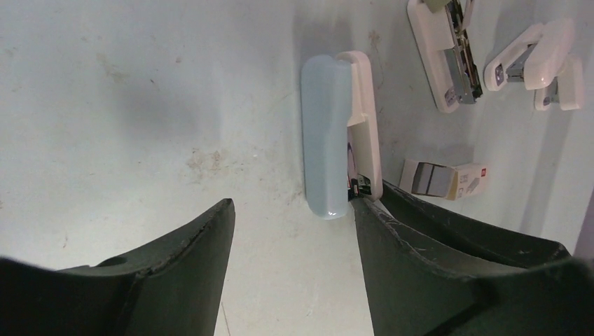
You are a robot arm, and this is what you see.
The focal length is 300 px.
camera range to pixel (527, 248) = 0.16 m
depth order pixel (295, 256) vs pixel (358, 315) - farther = pixel (358, 315)
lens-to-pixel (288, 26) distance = 0.18 m
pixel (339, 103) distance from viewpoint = 0.17 m
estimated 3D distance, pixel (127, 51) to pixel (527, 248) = 0.23 m
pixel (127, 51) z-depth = 0.14 m
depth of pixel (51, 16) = 0.13 m
